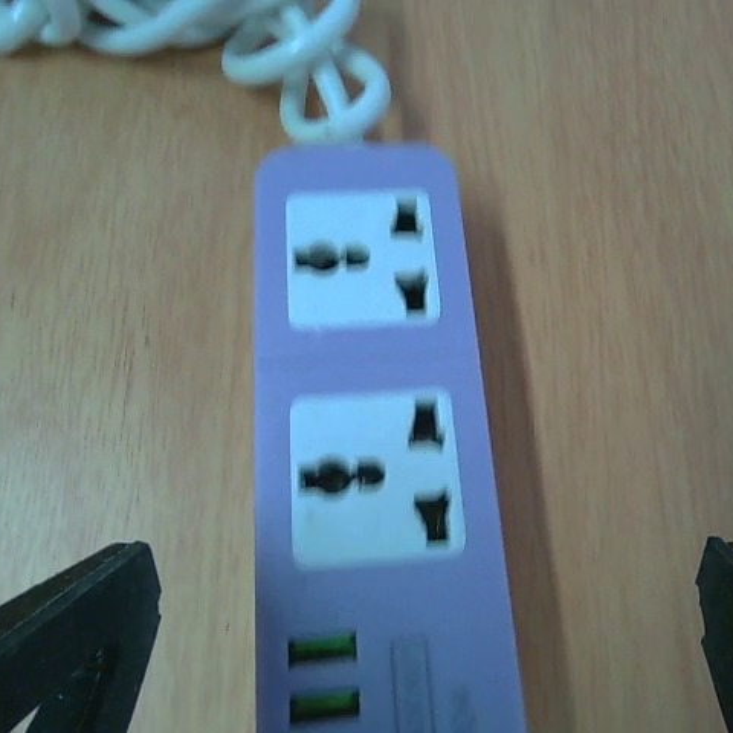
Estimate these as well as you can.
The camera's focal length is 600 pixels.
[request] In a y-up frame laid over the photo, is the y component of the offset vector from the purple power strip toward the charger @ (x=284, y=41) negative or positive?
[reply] Positive.
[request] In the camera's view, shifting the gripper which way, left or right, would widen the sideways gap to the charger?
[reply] Right.
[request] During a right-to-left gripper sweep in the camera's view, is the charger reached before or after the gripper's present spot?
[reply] After.
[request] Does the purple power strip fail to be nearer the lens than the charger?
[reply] No.
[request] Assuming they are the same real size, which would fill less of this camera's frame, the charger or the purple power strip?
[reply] The charger.
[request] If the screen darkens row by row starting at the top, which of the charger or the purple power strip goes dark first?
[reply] The charger.
